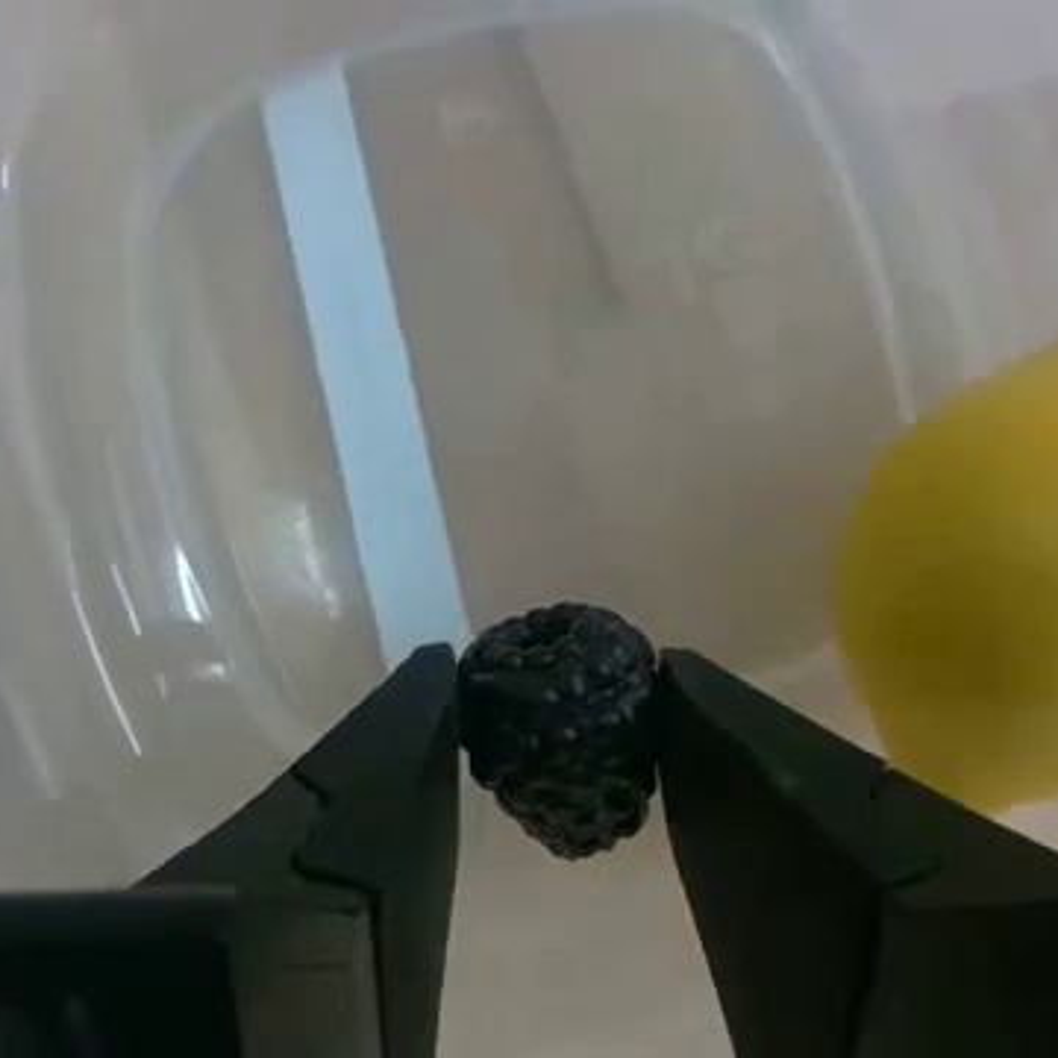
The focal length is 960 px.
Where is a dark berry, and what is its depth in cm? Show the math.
Pixel: (556, 724)
Edges: (558, 603), (558, 856)
Size in pixels = 856 − 603 = 253 px
True size ≈ 2.7 cm
Depth = focal length × true size ÷ size in pixels = 960 × 2.7 ÷ 253 = 10.2 cm
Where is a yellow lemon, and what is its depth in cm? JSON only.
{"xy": [1053, 583], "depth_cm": 9.5}
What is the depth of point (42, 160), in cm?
13.8
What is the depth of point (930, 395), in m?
0.14
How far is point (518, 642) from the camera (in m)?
0.10
